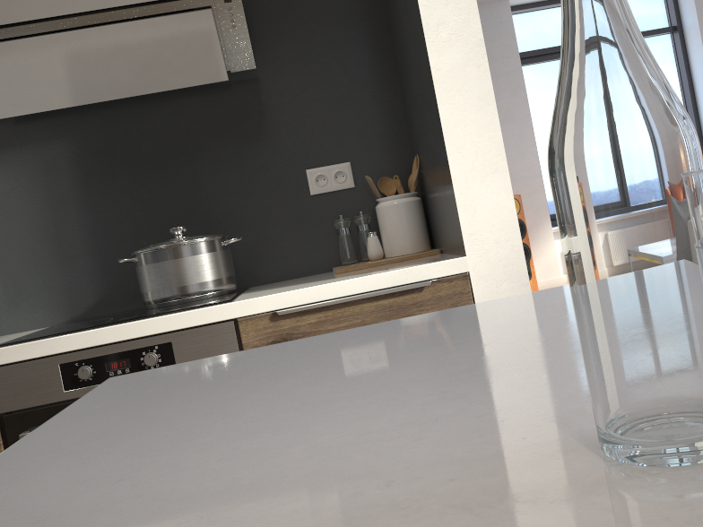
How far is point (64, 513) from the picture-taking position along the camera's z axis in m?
0.44

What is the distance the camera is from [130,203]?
257 cm

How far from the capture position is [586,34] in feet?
1.08

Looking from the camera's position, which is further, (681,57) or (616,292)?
(681,57)

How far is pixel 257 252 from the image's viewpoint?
2.59 meters

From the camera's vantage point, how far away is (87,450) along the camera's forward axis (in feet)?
1.94

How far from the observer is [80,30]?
2326 millimetres

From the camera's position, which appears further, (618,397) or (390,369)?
(390,369)

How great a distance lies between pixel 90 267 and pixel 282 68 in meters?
0.88

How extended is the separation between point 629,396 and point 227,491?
21cm

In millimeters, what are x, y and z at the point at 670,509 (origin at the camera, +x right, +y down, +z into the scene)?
(115, 89, 285)

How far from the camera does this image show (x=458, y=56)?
200 centimetres

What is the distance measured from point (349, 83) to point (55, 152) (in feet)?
3.15

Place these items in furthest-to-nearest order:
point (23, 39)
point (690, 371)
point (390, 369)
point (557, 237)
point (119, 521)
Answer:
point (557, 237) > point (23, 39) > point (390, 369) > point (119, 521) > point (690, 371)

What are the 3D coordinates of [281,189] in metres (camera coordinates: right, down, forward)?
(-0.23, -0.24, 2.59)

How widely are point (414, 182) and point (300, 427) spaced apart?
6.55 ft

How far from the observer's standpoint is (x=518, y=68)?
7.99 metres

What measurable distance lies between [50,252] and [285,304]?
3.19ft

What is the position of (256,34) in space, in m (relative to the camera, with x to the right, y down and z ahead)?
(-0.31, -0.74, 2.57)

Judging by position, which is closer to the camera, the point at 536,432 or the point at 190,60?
the point at 536,432

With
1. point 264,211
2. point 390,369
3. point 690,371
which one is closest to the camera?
point 690,371

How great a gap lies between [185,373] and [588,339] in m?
0.63

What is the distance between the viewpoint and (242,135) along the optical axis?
8.46 feet
